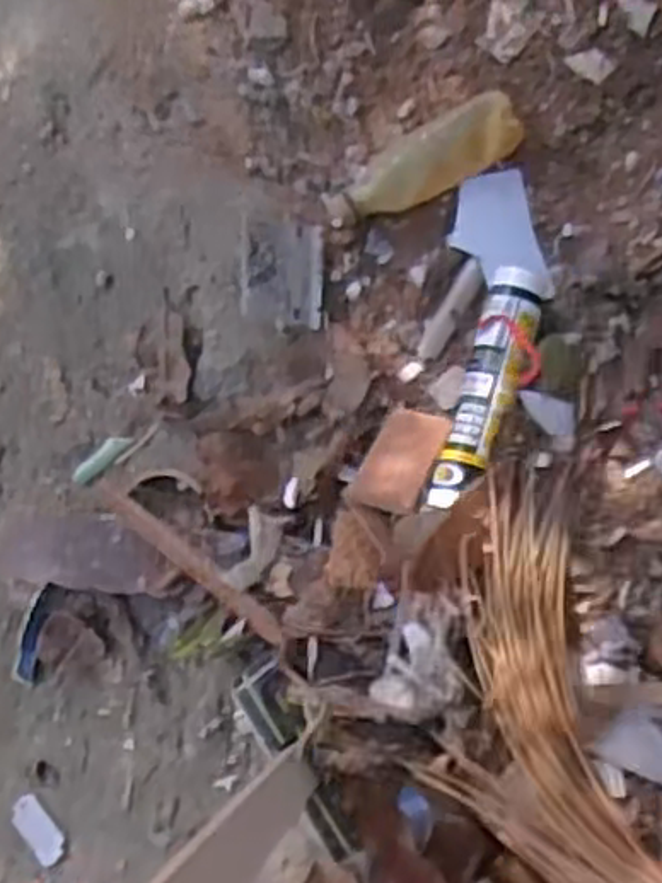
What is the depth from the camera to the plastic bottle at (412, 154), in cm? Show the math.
Edge pixels: (329, 217), (517, 112)
True size parallel to the image plane ≈ 18.9 cm
Apparent size = √((517 − 329)² + (217 − 112)²) = 215 px
Focal length ≈ 1100 px
Depth = focal length × true size ÷ apparent size = 1100 × 18.9 ÷ 215 = 96.7 cm
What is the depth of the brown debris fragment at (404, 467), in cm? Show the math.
Edge pixels: (420, 411), (376, 509)
True size parallel to the image plane ≈ 9.1 cm
Apparent size = √((420 − 376)² + (509 − 411)²) = 107 px
Depth = focal length × true size ÷ apparent size = 1100 × 9.1 ÷ 107 = 93.6 cm
